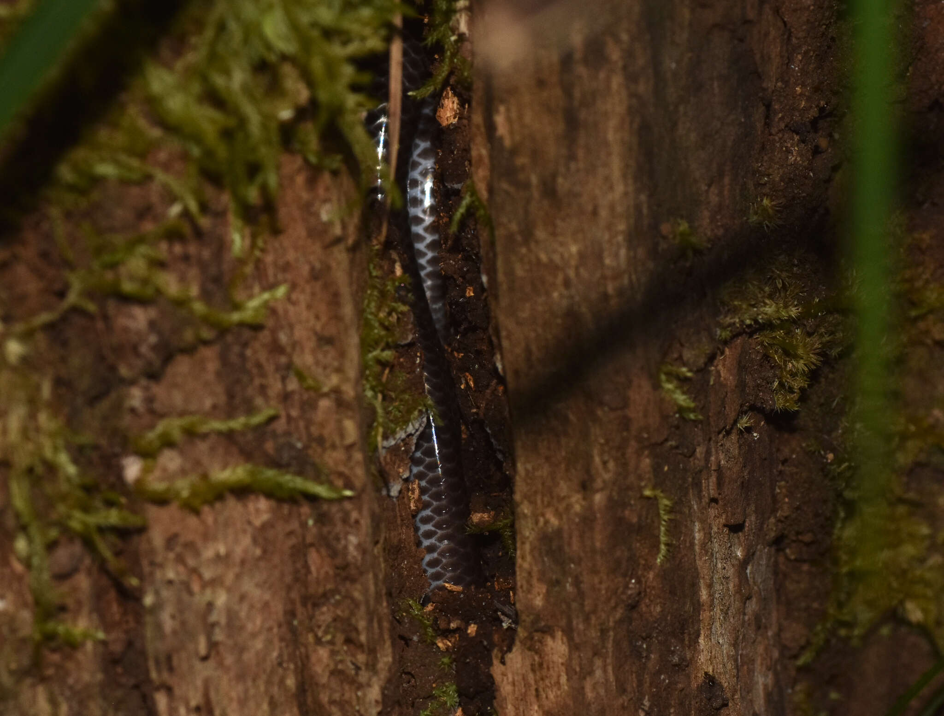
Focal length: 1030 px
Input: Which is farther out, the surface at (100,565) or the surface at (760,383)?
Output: The surface at (760,383).
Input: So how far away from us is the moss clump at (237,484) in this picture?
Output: ~5.9 inches.
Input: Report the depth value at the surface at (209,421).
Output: ~5.8 inches.
